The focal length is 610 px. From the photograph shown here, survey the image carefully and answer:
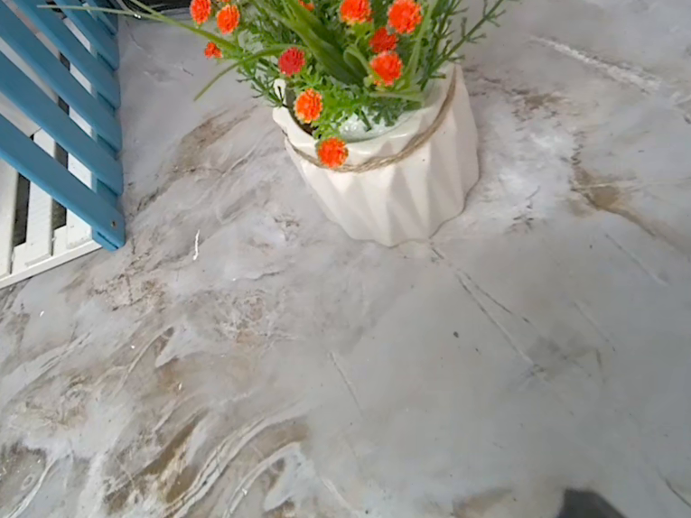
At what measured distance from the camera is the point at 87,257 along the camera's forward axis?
37.6cm

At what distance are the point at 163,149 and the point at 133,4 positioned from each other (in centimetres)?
12.1

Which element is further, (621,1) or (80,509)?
(621,1)

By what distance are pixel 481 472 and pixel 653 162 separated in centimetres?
15.4

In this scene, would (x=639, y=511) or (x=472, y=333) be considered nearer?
(x=639, y=511)

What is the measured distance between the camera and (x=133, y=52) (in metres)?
0.438

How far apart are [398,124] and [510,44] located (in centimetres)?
13.6

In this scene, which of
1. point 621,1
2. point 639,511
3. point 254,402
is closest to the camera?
point 639,511

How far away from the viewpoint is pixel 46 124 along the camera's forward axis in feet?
1.059

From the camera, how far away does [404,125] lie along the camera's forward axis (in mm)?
250

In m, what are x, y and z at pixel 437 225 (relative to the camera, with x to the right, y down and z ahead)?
(0.044, -0.018, 0.312)

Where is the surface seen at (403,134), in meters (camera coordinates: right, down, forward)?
(0.022, -0.049, 0.250)

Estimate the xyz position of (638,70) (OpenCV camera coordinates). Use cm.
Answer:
(14.6, -9.1, 32.1)

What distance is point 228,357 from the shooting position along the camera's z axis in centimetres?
32.2

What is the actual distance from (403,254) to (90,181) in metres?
0.204

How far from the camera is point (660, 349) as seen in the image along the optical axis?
0.273 m

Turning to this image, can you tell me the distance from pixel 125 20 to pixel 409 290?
1.049 feet

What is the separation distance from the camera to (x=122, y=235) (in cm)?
36.8

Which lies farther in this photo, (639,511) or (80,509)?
(80,509)

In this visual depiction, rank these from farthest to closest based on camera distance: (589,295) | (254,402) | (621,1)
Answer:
(621,1) > (254,402) > (589,295)

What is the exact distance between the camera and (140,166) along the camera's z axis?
39.2cm

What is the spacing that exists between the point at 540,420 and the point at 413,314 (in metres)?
0.068

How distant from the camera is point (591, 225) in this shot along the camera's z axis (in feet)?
0.979
